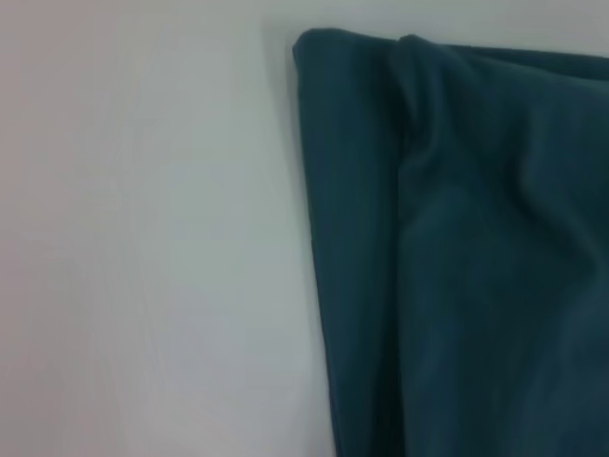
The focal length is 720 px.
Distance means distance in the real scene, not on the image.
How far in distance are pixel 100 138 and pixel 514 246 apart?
15.6 centimetres

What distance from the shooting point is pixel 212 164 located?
0.807 ft

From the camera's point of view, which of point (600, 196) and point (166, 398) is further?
point (600, 196)

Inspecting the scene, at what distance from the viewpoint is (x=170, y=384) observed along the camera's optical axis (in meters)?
0.223

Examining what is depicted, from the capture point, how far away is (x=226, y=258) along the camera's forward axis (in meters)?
0.239

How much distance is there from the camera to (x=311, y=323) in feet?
0.800

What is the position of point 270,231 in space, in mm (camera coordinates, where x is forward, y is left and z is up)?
(247, 12, -1)

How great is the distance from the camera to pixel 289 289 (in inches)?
9.60

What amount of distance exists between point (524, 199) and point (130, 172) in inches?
5.82

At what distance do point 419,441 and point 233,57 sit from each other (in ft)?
0.488

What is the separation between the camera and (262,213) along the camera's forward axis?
24.8 centimetres

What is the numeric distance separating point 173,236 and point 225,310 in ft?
0.097

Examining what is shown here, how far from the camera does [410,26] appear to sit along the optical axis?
0.288 m

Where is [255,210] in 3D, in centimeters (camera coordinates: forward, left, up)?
(24.7, 1.7, 0.6)

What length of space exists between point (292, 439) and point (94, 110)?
12.5cm

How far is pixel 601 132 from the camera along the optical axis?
29.8 cm

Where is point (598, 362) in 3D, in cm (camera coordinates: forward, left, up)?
(26.8, -10.9, -5.0)

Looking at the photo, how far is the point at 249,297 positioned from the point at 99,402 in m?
0.056

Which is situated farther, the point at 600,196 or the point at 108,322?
the point at 600,196

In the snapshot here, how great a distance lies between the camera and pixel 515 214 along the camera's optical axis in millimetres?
277
